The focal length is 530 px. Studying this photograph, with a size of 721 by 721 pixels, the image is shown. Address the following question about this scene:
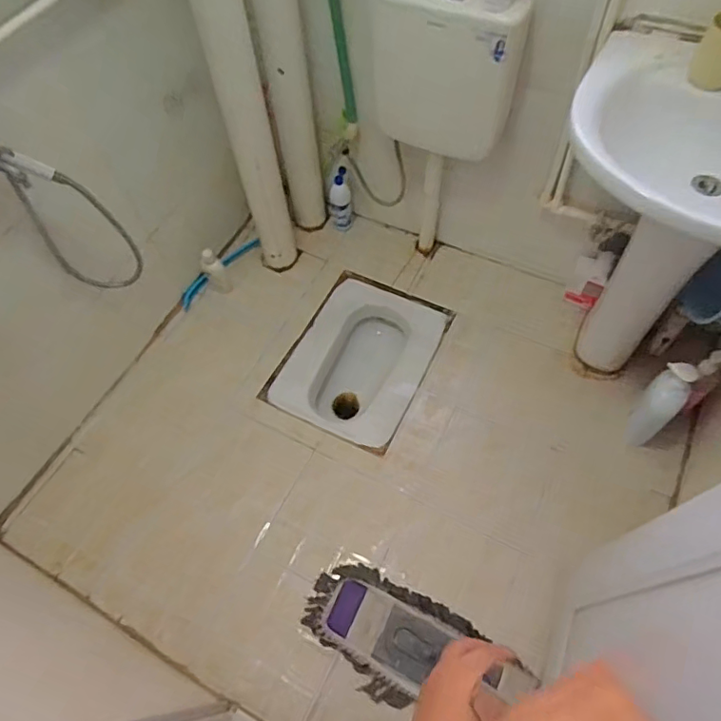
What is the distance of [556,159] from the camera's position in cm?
135.3

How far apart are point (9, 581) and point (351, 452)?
876 mm

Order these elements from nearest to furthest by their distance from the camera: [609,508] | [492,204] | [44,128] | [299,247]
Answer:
1. [44,128]
2. [609,508]
3. [492,204]
4. [299,247]

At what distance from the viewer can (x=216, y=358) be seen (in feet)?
5.464

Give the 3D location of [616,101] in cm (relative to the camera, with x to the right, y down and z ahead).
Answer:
(51.0, -51.6, 105.8)

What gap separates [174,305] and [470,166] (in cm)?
101.2

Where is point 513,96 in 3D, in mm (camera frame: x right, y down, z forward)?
(372, -643, 1296)

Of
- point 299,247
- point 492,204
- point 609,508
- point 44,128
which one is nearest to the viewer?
point 44,128

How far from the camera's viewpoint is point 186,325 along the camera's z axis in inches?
68.65

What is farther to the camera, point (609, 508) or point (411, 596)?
point (609, 508)

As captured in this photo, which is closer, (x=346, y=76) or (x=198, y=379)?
(x=346, y=76)

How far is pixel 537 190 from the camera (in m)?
1.439

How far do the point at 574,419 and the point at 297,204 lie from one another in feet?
3.661

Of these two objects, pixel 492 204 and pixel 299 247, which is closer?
pixel 492 204

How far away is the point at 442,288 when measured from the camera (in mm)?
1729

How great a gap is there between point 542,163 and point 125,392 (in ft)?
4.399

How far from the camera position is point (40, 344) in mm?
1338

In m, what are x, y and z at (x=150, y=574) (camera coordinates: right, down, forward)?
(-0.538, 0.548, 1.364)

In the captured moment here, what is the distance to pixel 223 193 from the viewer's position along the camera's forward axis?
65.87 inches

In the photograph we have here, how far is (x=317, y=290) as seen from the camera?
6.184 ft

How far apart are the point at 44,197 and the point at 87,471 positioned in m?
0.747

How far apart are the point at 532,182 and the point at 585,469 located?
0.807 m

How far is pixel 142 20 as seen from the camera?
1192 millimetres
